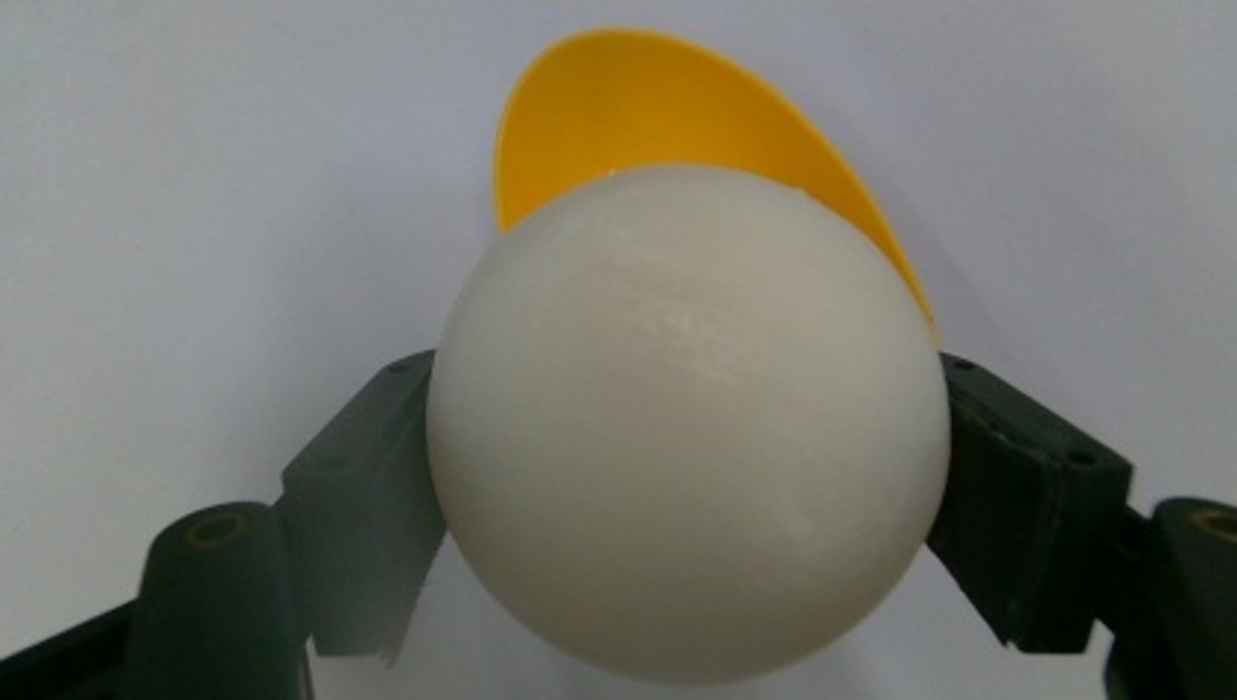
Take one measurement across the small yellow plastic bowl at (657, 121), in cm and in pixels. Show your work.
True span ≈ 7.9 cm
Edges: (502, 113), (867, 193)
Span in pixels = √((867 - 502)² + (193 - 113)²) = 374 px
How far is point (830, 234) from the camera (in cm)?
7.5
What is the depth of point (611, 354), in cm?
6.8
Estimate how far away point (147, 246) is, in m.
0.20
